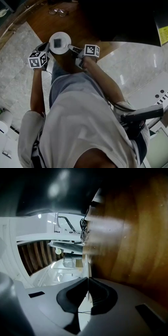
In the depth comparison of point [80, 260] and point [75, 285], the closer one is point [75, 285].
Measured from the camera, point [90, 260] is 217 mm away.
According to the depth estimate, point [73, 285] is 71 mm from the camera.
